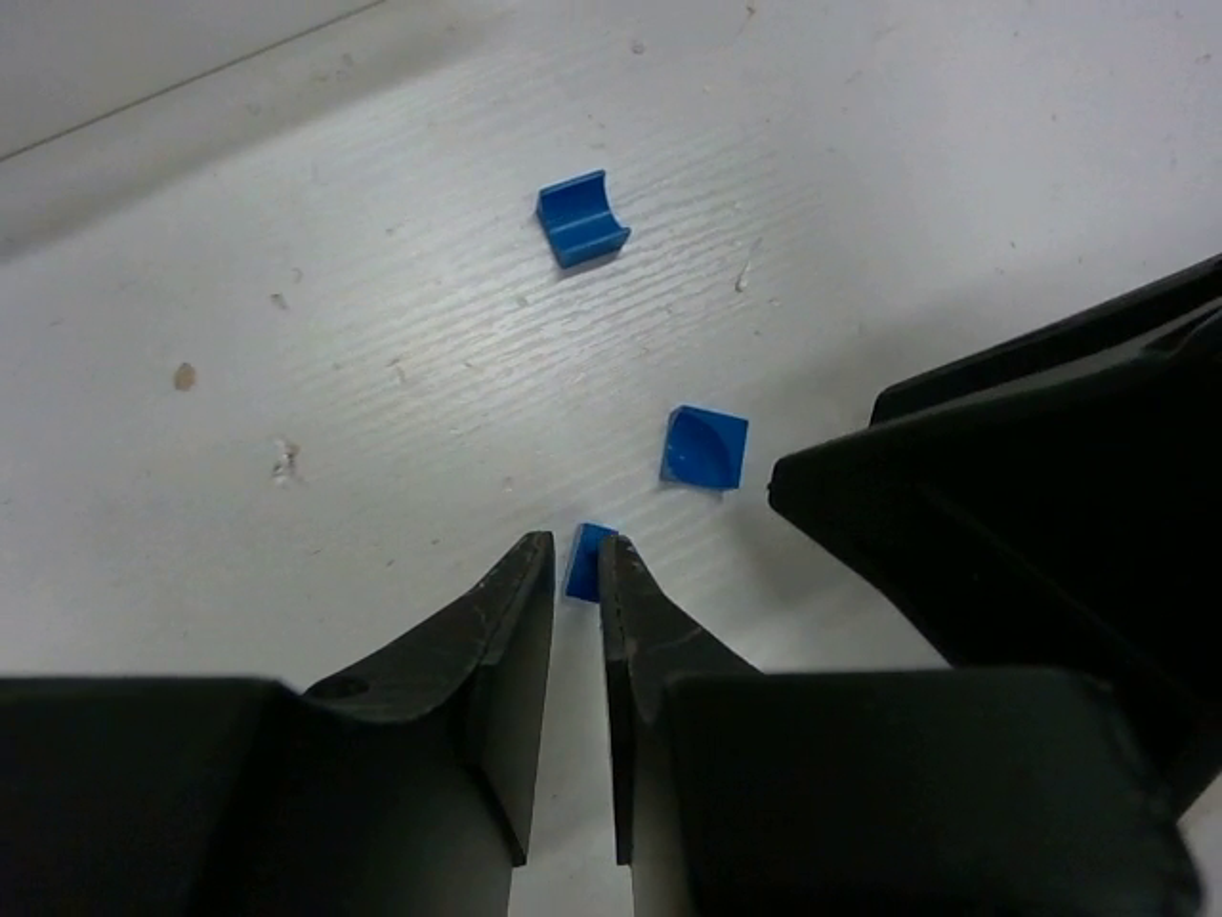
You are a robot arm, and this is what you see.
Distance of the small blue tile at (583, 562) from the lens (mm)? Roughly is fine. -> 164 millimeters
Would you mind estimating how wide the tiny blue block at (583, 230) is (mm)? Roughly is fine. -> 16 millimeters
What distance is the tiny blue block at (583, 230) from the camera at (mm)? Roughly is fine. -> 169 millimeters
